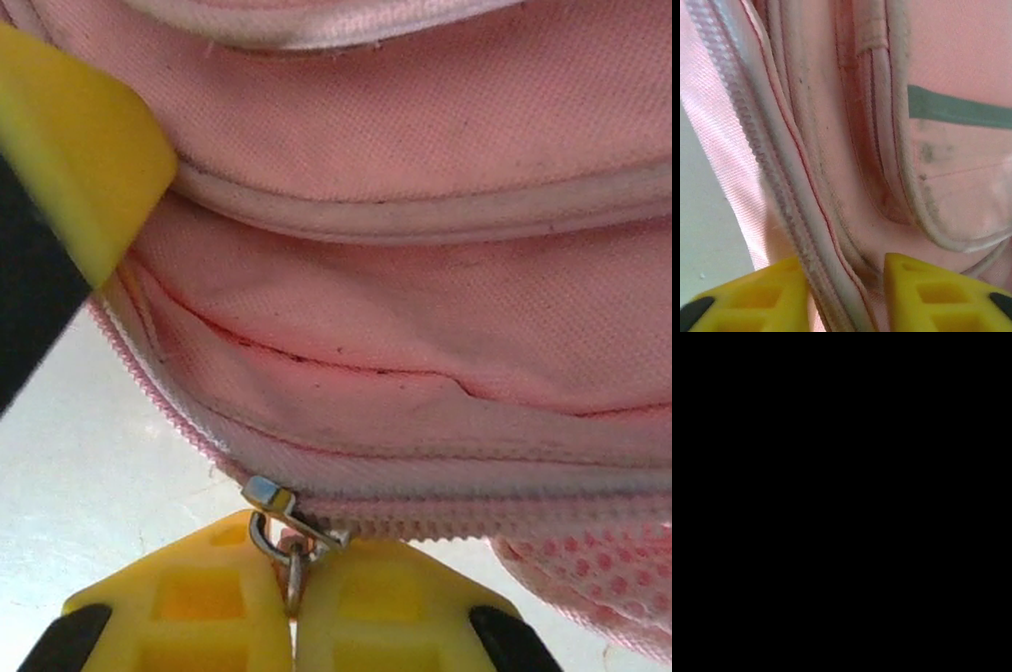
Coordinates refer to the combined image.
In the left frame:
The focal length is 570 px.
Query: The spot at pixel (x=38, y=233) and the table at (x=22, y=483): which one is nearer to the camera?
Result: the spot at pixel (x=38, y=233)
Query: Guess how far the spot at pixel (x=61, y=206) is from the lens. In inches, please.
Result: about 2.4 in
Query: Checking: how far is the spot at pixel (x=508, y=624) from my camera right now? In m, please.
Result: about 0.062 m
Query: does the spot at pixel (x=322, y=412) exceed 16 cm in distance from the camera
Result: no
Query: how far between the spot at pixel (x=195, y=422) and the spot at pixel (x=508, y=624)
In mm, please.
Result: about 47 mm
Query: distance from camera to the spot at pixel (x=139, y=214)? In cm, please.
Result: about 7.0 cm
